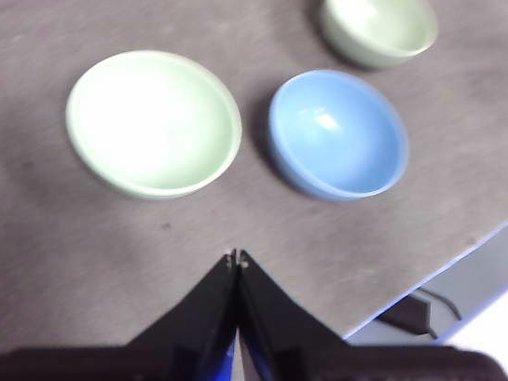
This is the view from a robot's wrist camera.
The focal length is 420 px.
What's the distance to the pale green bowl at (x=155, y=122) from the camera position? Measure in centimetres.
39.6
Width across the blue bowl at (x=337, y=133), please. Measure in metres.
0.141
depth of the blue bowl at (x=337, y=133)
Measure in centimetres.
45.2
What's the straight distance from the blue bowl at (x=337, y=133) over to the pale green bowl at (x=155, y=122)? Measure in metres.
0.192
